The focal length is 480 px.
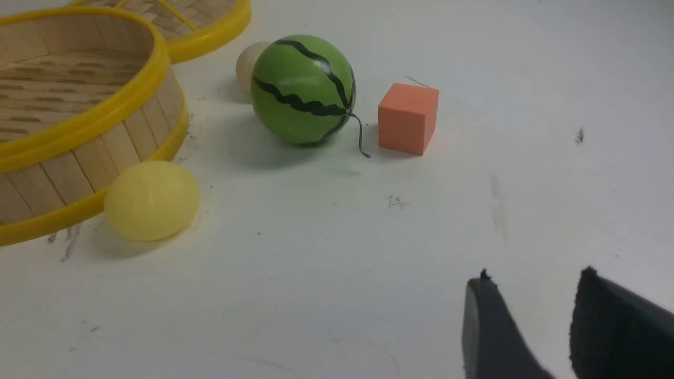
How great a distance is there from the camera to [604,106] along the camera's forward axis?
0.401m

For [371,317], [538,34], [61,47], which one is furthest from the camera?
[538,34]

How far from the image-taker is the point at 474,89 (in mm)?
430

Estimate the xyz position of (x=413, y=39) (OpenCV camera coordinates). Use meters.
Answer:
(0.070, -0.168, 0.507)

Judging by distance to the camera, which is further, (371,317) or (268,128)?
(268,128)

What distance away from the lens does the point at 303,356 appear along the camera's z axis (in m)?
0.251

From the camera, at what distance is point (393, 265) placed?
0.292m

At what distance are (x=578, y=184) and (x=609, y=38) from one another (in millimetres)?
240

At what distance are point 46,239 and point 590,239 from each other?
0.355 meters

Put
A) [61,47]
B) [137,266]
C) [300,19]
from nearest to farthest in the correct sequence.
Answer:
[137,266] < [61,47] < [300,19]

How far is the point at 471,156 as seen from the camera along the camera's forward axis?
36.3cm

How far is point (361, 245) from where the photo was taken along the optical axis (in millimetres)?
305

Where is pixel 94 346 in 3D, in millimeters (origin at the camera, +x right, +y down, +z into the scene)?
(-138, 81, 262)

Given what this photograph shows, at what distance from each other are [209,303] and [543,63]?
0.373m

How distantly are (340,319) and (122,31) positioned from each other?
333 millimetres

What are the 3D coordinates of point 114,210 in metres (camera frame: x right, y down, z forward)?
(-0.143, 0.008, 0.296)

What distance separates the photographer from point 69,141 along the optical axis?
0.977 ft

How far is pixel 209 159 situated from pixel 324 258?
0.141 meters

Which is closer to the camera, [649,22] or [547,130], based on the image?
[547,130]

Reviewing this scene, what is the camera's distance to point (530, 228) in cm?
30.8

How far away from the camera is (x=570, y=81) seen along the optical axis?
16.98 inches

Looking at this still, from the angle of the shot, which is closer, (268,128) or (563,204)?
(563,204)

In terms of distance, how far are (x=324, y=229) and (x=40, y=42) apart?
340 mm
